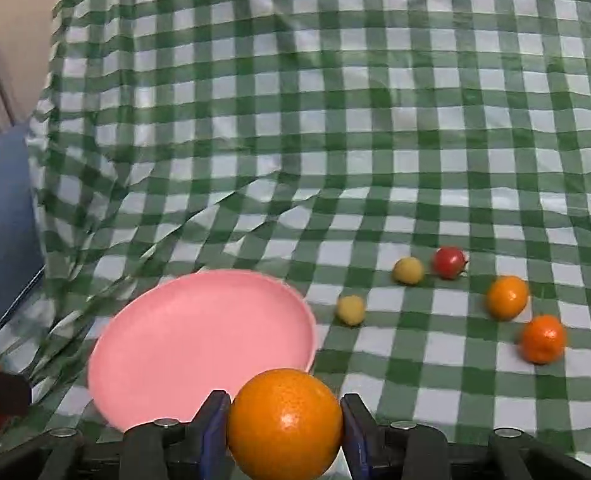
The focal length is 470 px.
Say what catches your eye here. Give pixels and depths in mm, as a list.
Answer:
- orange (285, 427): 112 mm
- small red tomato (450, 262): 434 mm

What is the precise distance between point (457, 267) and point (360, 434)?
357 mm

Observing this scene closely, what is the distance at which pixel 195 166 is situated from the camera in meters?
0.640

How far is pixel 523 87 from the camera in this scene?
54.6 centimetres

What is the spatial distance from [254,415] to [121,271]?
44.1 centimetres

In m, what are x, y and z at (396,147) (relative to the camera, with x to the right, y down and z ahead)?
(0.129, -0.121, 0.594)

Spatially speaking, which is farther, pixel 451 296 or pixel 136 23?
pixel 136 23

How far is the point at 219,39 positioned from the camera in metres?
0.633

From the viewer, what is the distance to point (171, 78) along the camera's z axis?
64.5cm

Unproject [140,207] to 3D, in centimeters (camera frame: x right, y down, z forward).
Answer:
(-20.4, -4.6, 60.3)

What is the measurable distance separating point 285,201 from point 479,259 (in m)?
0.248

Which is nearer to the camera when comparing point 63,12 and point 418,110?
point 418,110

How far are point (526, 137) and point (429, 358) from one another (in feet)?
1.096

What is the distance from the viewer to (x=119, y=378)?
0.377m

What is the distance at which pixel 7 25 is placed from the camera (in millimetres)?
889

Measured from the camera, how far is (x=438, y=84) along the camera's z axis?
0.578 m

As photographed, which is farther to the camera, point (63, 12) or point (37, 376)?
point (63, 12)

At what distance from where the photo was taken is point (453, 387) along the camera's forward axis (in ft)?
1.107
